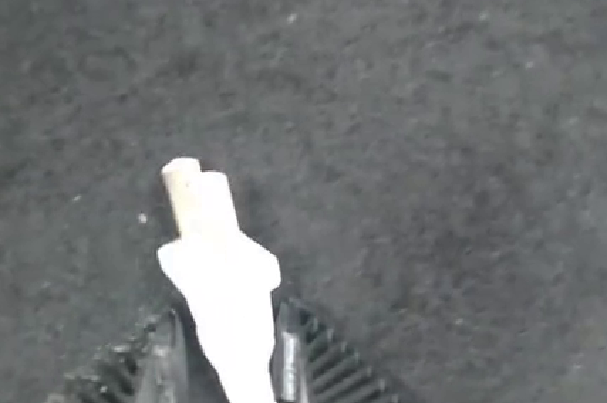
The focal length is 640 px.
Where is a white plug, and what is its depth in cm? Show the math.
Position in the image: (226, 275)
Edges: (191, 315), (279, 272)
Size in the image = √((279 − 191)² + (315 − 272)²) = 98 px
True size ≈ 1.8 cm
Depth = focal length × true size ÷ size in the image = 640 × 1.8 ÷ 98 = 11.8 cm
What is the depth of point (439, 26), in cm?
11.1
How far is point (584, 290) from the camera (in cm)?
13.5
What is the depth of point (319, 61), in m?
0.110
